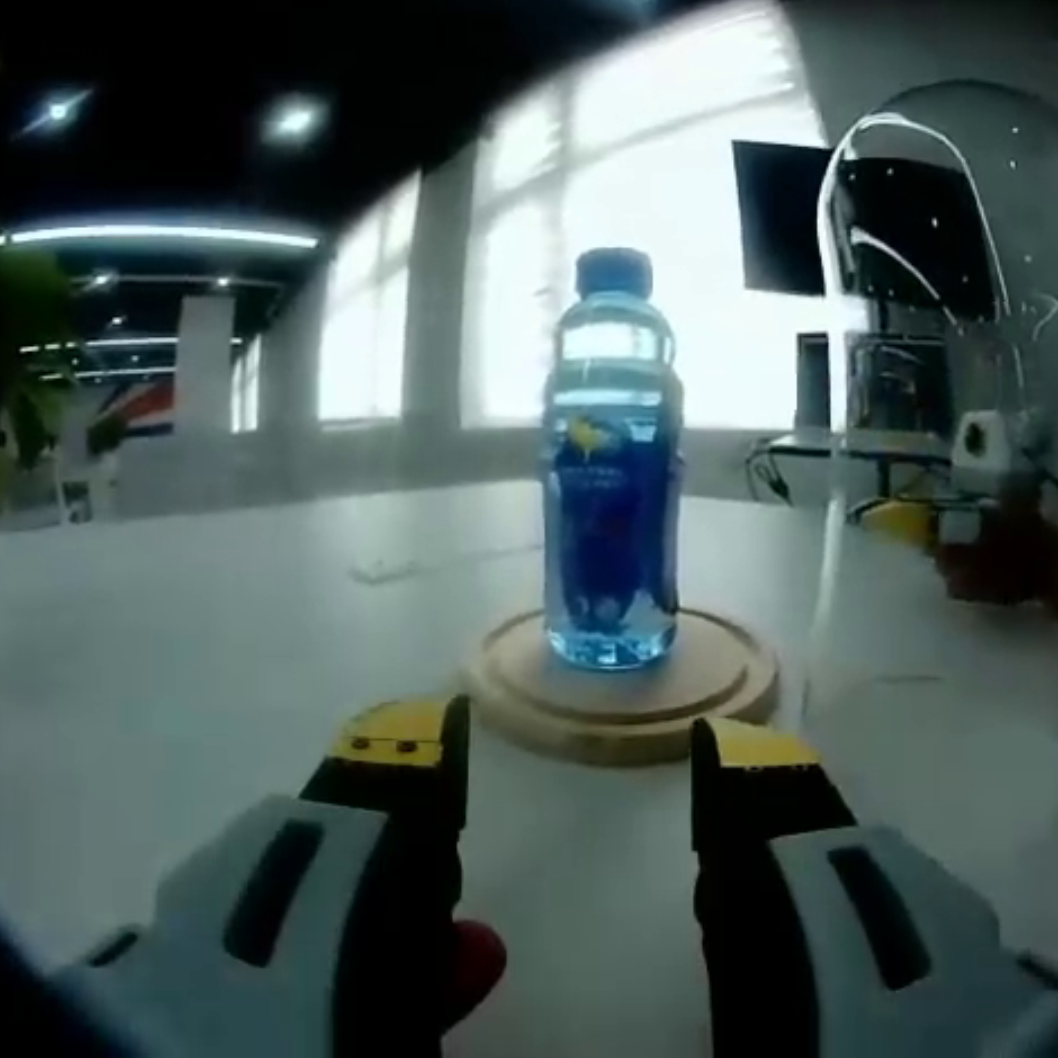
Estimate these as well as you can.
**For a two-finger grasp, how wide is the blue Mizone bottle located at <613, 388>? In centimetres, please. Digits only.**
6.5

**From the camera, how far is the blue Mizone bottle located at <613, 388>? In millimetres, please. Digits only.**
206

